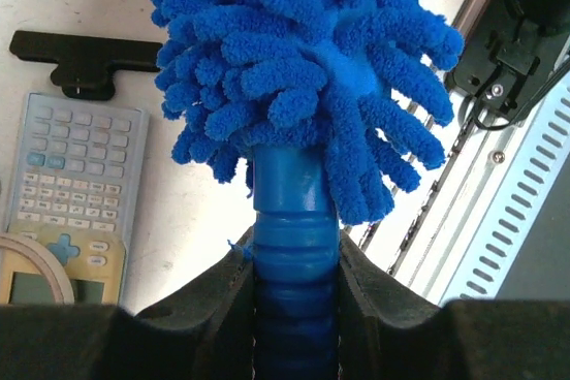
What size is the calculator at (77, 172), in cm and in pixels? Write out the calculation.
Actual span ~ 11.2 cm
Opposite edges: (63, 266), (88, 103)
Apparent span = sqrt((88 - 63)**2 + (266 - 103)**2) = 165 px
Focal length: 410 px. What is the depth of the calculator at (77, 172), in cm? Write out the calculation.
Depth = focal length * actual span / apparent span = 410 * 11.2 / 165 = 27.8 cm
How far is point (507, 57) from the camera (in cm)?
30.2
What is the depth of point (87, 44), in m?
0.280
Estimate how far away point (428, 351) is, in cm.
4.4
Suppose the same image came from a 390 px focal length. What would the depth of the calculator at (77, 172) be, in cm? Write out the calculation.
Depth = focal length * actual span / apparent span = 390 * 11.2 / 165 = 26.5 cm
